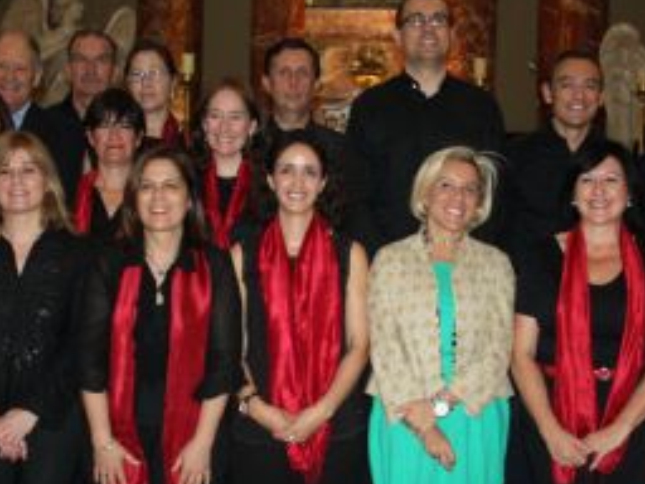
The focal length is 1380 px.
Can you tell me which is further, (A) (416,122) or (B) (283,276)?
(A) (416,122)

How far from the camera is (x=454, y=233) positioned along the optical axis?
13.1 feet

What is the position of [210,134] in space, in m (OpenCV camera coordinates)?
(-0.35, -0.33, 4.30)

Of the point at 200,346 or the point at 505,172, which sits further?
the point at 505,172

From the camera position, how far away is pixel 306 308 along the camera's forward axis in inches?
157

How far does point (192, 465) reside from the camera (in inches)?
154

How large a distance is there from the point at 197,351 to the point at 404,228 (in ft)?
3.90

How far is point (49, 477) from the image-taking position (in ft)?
13.1

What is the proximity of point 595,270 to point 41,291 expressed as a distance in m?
1.60

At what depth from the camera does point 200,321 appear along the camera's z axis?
391 centimetres

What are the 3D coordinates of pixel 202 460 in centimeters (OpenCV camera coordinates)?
(-34, 62, 392)

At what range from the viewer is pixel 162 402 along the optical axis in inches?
156

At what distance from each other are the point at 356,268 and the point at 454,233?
308 millimetres

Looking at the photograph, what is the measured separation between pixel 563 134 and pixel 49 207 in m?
1.72

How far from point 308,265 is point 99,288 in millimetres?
604

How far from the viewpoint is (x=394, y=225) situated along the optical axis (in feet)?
15.9

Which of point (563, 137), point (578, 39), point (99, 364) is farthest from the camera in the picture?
point (578, 39)

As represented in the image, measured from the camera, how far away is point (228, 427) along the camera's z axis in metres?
4.06

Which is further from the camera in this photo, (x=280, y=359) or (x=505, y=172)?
(x=505, y=172)

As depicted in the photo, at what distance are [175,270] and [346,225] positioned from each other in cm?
61

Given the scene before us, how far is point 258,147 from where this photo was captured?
4395 mm

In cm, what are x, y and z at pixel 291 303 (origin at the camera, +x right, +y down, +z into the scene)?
(-9, 18, 401)

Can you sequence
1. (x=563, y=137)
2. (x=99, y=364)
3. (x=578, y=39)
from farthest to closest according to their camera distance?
(x=578, y=39)
(x=563, y=137)
(x=99, y=364)
